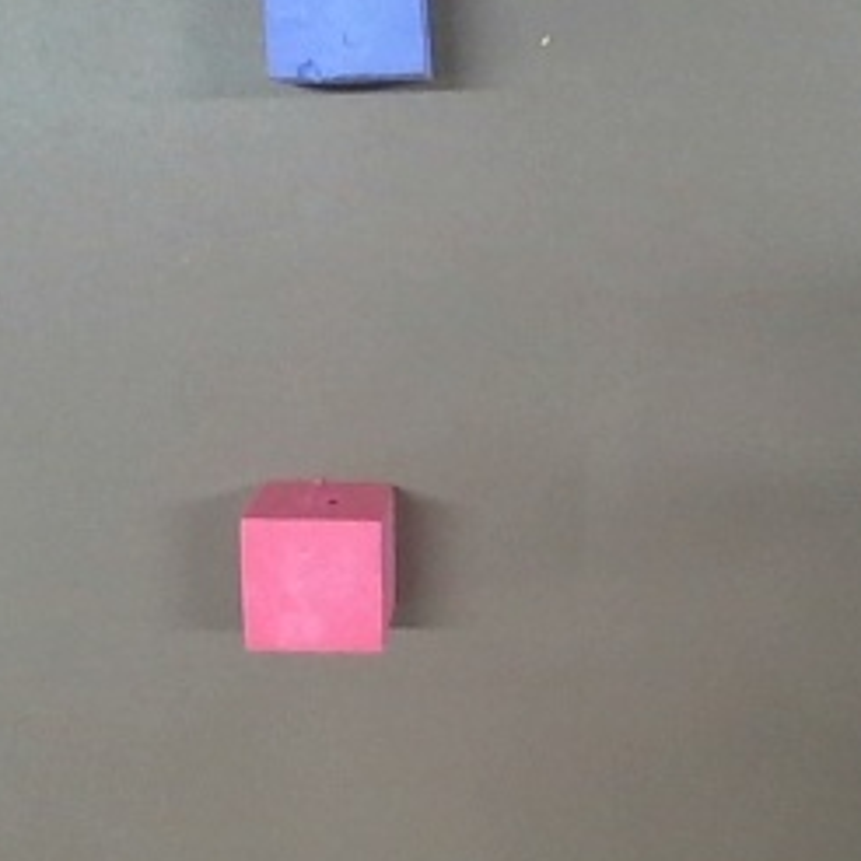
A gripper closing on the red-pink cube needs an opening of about 7cm.
